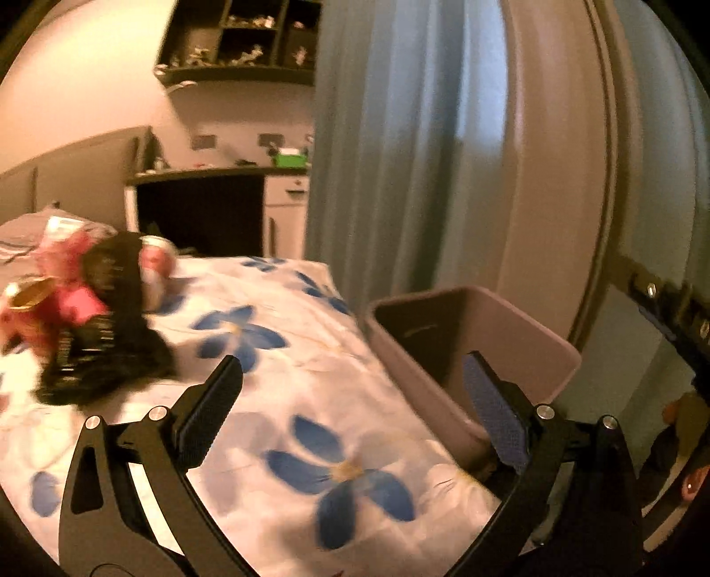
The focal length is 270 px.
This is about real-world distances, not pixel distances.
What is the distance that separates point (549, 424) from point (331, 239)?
3.343 feet

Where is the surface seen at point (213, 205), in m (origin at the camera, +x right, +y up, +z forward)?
(-0.724, 0.408, 1.249)

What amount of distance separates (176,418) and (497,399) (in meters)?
0.101

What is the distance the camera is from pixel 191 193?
1.206m

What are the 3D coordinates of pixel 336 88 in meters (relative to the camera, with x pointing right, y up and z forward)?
(-0.064, 0.792, 0.895)

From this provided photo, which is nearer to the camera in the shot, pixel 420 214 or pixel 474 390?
pixel 474 390

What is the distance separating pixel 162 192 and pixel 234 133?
2.024 feet

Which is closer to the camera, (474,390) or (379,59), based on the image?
(474,390)

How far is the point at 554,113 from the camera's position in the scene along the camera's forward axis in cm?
28.5

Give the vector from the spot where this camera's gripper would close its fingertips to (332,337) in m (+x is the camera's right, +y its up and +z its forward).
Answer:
(-0.020, -0.023, 0.156)

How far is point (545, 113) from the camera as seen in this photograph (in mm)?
300

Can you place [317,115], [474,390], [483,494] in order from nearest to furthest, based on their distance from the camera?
[474,390] → [483,494] → [317,115]

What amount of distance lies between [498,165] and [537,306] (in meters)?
0.282

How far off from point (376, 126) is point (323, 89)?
0.555 meters

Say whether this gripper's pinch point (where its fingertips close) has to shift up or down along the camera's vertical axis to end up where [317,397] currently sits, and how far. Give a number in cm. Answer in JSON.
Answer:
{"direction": "down", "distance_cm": 5.5}

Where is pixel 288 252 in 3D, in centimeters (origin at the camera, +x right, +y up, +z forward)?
(-32.6, 15.8, 136.1)

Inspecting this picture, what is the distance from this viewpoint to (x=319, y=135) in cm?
106.7

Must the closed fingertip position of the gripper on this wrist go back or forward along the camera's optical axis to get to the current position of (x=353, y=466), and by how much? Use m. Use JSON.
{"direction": "forward", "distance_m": 0.021}

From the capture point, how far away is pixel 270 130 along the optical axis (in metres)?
1.525

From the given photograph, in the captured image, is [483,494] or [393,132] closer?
[483,494]

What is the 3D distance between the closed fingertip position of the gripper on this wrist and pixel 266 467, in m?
0.096

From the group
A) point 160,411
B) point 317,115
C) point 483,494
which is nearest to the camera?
point 160,411

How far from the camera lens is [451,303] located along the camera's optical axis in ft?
1.310

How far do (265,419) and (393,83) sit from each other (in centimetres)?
78.7

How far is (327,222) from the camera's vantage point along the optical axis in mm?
1057

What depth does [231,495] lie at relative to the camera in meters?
0.109

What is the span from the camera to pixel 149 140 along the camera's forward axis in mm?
1109
